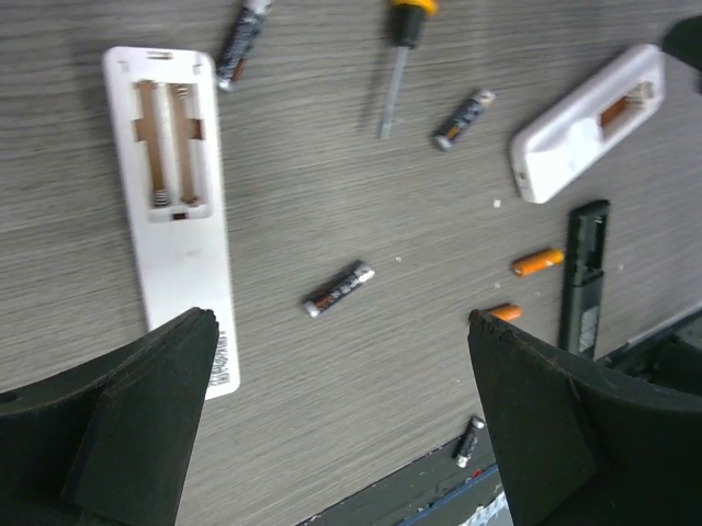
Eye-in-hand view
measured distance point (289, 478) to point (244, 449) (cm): 4.4
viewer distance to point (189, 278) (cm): 17.7
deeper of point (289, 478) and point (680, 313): point (680, 313)
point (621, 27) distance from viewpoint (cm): 28.5
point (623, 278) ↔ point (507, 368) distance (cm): 35.1
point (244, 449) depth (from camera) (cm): 24.5
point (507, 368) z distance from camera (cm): 11.4
